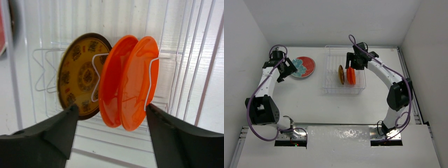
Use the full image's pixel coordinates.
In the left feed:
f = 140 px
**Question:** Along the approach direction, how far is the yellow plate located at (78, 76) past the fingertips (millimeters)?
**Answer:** Roughly 81 millimeters

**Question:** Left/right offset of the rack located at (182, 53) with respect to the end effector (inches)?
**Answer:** Right: 5.4 inches

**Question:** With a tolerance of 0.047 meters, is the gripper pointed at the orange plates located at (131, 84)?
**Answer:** Yep

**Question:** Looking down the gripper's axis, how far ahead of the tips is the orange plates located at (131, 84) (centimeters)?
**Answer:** Roughly 4.2 centimeters

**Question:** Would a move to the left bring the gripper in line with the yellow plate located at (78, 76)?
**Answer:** Yep

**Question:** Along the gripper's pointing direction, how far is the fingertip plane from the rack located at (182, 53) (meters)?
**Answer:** Roughly 0.141 meters

